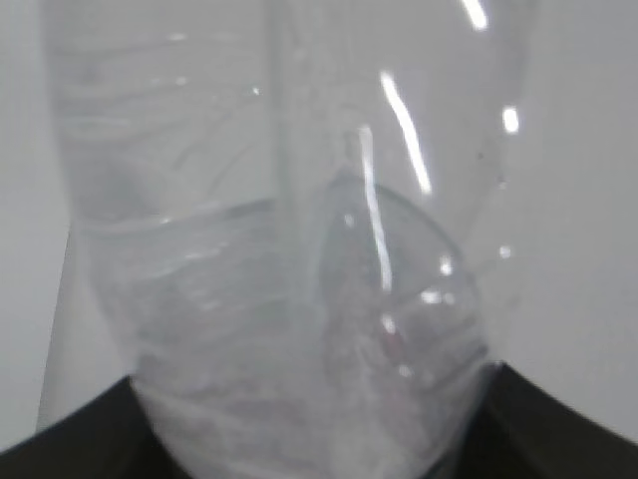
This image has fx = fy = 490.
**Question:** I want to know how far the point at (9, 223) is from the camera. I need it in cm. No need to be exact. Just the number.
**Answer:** 38

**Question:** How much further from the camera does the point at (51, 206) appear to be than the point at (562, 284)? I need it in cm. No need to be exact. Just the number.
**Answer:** 12

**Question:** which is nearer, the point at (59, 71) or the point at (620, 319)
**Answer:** point at (620, 319)

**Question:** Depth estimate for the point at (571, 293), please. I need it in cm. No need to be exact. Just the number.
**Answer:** 31

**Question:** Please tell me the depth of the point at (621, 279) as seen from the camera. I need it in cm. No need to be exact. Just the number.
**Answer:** 30

